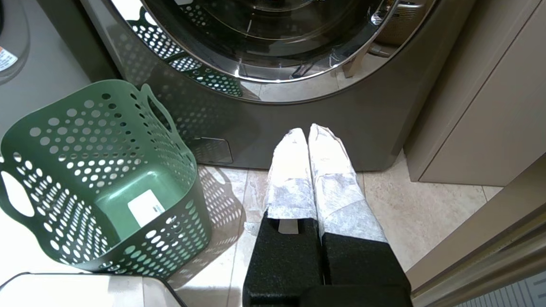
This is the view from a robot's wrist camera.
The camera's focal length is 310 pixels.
Prompt: Is it the surface at [412, 229] or the surface at [396, 88] that's closer to the camera?
Response: surface at [396, 88]

Prompt: Given 30 cm, is the surface at [278, 99] nearer the camera than that?
Response: nope

Prompt: Check whether the distance from the camera to the surface at [36, 79] exceeds 40 cm.
Response: yep

